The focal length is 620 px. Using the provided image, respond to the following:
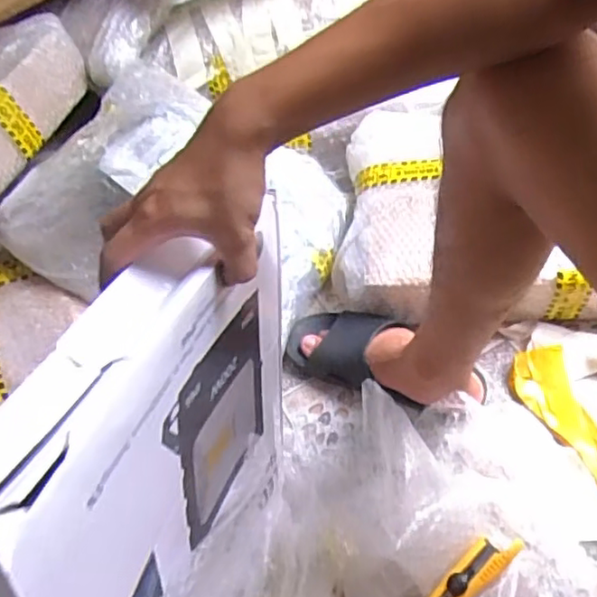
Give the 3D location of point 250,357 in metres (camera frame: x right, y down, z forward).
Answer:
(-0.039, 0.049, 0.536)

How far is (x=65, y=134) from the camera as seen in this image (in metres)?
0.98

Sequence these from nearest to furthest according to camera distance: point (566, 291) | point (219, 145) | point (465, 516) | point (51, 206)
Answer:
point (219, 145)
point (465, 516)
point (566, 291)
point (51, 206)

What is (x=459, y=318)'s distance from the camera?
587mm

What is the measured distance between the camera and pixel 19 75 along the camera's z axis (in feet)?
2.88

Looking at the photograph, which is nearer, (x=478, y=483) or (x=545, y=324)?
(x=478, y=483)

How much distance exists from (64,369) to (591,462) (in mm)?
568

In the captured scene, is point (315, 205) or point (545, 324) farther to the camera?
point (315, 205)

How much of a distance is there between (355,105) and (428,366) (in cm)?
35.6

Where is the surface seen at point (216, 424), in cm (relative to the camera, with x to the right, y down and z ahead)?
(-6.4, 9.9, 50.9)

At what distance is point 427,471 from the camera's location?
26.18 inches

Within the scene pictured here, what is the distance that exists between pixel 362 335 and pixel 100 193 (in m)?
0.38

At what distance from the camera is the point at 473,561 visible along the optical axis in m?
0.62

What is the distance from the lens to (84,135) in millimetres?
878

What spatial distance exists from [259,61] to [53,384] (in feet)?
2.58

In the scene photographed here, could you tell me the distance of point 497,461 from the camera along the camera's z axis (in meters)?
0.70

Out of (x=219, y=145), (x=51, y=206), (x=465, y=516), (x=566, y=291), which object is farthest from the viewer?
(x=51, y=206)

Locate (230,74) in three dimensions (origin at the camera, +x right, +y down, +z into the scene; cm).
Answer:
(-10.8, -36.4, 100.3)

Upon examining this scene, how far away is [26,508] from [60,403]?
0.256ft

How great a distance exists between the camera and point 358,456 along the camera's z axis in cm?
73.7

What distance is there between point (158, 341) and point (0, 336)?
468mm

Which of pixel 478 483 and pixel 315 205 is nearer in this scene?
pixel 478 483

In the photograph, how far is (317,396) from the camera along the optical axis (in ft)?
2.65
